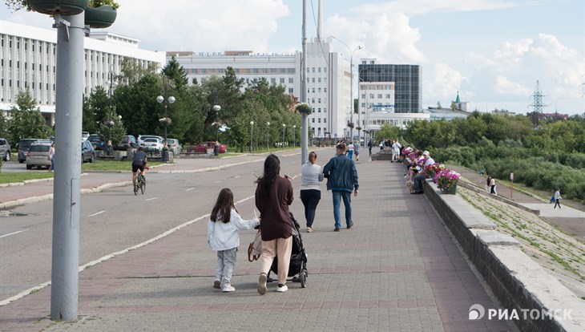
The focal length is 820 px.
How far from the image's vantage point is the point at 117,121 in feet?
232

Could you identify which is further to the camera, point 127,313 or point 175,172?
point 175,172

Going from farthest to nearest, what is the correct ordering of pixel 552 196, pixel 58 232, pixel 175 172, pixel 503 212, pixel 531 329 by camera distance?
pixel 552 196 > pixel 175 172 > pixel 503 212 > pixel 58 232 > pixel 531 329

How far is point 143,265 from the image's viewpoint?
40.8 feet

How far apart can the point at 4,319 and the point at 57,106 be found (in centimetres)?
231

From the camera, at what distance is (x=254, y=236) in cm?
1655

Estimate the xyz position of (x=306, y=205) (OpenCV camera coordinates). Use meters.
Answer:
(0.28, 0.80, 16.61)

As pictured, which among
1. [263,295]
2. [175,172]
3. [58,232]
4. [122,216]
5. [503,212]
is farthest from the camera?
[175,172]

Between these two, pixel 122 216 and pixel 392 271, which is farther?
pixel 122 216

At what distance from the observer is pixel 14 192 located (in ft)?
95.1

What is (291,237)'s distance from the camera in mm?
9891

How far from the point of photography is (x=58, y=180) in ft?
26.4

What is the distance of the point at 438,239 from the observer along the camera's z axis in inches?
591

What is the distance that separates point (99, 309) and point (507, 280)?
4.37 m

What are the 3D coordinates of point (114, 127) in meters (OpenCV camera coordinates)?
(-14.92, -3.25, 68.50)

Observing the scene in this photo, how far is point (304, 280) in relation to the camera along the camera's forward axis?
1011 centimetres

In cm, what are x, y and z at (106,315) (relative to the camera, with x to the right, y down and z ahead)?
(-197, 158, 866)

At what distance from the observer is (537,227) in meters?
26.9

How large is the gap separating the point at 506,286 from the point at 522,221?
63.1 feet

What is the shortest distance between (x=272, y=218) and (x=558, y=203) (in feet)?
164

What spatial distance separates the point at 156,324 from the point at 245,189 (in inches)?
1024

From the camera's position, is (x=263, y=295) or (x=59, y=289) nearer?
(x=59, y=289)

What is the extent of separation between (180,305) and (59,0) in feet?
11.7
